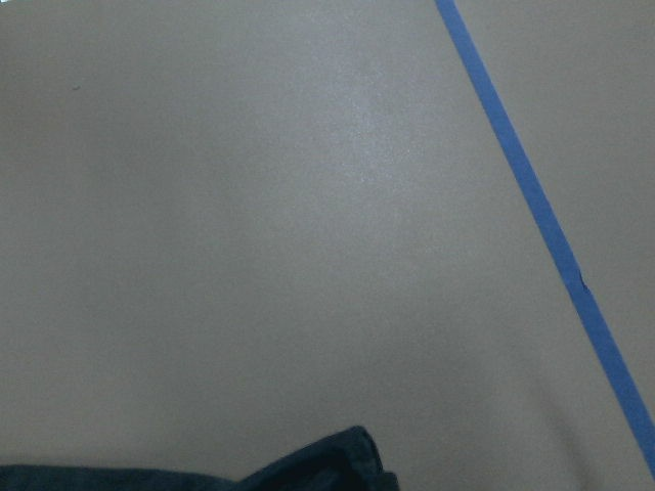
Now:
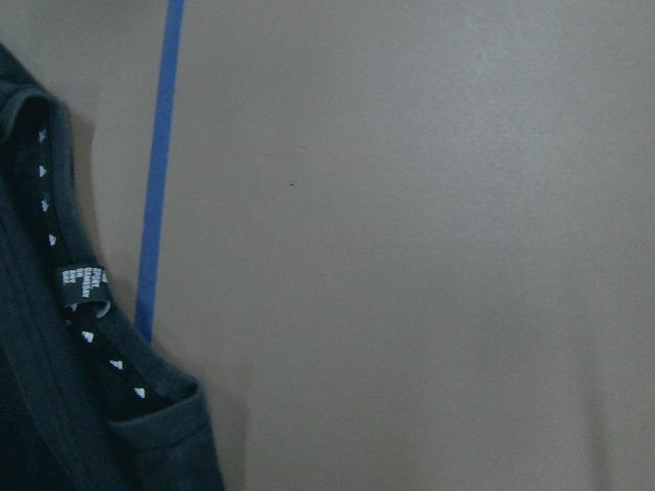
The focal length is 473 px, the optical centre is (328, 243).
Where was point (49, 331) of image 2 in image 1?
out of view
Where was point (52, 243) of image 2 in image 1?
out of view
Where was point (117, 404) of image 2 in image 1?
out of view
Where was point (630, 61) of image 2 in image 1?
[216, 159]
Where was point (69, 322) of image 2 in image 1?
out of view
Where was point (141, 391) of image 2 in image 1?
out of view
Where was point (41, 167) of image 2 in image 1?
out of view
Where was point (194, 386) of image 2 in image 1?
out of view
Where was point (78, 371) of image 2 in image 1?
out of view
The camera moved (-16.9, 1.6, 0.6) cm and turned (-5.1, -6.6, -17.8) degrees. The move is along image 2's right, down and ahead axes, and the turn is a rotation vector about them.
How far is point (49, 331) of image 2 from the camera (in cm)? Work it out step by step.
Match in image 1: out of view, so can't triangulate
Depth: about 23.1 cm
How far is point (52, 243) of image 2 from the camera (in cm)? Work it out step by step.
Match in image 1: out of view, so can't triangulate
Depth: about 25.3 cm
